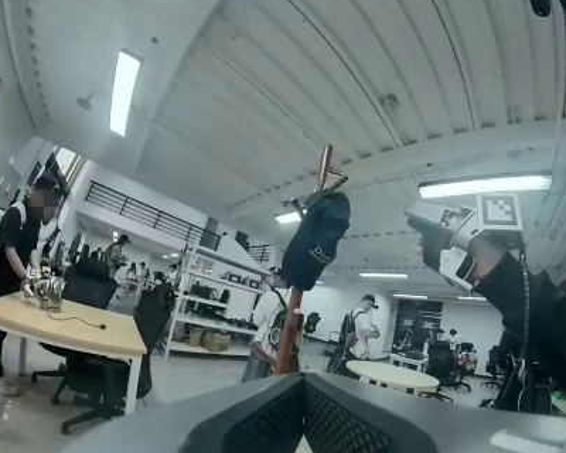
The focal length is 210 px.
Prompt: Is the gap between the camera and the surface at (408,382) smaller than 0.6 meters? Return a boolean.
Response: False

Prompt: Determine the additional camera distance of the surface at (432,289) over the surface at (433,132).
Response: 2.89 meters.

Prompt: Of the surface at (194,258) and the surface at (201,101), which lies nearer to the camera?
Response: The surface at (201,101).

Prompt: Depth estimate for the surface at (361,203), please.
Response: 3.00 meters.

